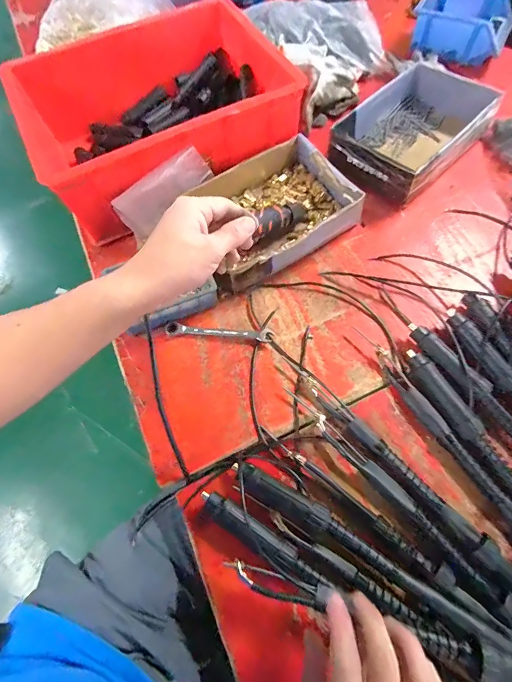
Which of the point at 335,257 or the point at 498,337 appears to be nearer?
the point at 498,337

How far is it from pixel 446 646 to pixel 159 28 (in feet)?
3.014

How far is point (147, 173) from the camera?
1.714 ft

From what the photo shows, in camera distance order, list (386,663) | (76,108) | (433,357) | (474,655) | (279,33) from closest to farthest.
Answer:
(386,663), (474,655), (433,357), (76,108), (279,33)

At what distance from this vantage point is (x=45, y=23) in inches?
31.41

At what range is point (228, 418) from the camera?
473 millimetres

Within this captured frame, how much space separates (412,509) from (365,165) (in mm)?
505

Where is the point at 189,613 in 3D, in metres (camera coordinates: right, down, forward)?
(-0.079, 0.323, 0.441)

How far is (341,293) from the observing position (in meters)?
0.538

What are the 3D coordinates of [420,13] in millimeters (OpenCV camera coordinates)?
(322, -643, 699)

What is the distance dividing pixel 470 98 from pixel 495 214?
11.12 inches

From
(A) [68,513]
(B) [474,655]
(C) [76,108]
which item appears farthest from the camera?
(A) [68,513]

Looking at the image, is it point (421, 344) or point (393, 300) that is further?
point (393, 300)

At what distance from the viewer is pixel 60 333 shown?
31.5cm

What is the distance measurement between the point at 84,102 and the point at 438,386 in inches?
29.35

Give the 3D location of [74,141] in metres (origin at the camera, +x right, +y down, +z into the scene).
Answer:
(-0.348, -0.383, 0.688)

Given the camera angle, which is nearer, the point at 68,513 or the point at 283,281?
the point at 283,281

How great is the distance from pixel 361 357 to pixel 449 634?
292 millimetres

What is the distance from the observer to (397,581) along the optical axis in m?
0.366

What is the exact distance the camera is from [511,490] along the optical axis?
0.399m

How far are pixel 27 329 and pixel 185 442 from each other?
23.2cm

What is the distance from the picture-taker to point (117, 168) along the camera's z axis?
49.9cm

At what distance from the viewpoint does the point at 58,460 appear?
1.433 m
